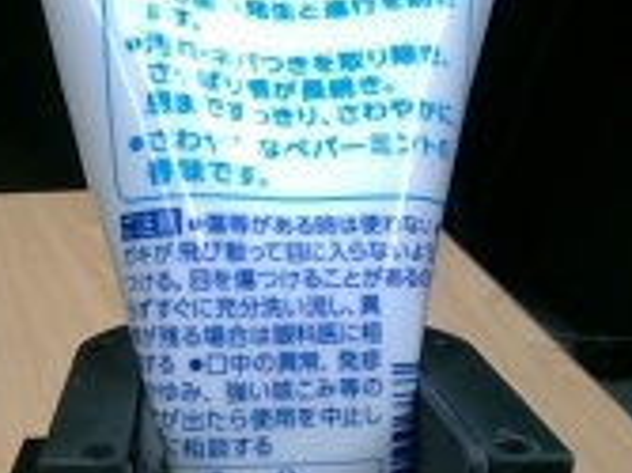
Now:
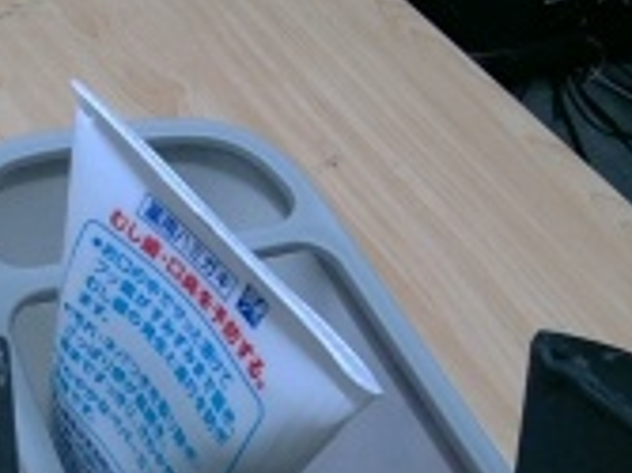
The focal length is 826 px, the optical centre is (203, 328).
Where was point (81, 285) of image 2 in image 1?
moved
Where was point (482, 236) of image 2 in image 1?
out of view
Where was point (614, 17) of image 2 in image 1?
out of view
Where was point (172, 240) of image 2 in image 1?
moved
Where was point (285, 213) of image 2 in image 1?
out of view
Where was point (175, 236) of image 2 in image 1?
moved
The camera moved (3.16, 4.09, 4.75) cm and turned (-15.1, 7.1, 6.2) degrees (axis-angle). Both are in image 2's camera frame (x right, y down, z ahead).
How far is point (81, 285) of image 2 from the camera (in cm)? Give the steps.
In image 1: it moved, so can't triangulate
Estimated depth ~ 13.1 cm
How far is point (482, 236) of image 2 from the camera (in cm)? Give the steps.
In image 1: out of view, so can't triangulate
Estimated depth ~ 35.8 cm
